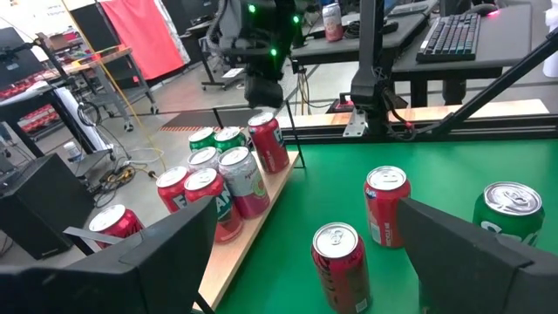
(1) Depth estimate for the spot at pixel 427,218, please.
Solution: About 86 mm
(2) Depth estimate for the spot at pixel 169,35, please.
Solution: About 5237 mm
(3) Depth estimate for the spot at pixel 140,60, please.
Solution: About 5003 mm
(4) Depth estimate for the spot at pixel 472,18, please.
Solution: About 1028 mm
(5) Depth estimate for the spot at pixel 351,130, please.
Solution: About 743 mm
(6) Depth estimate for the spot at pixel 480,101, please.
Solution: About 564 mm
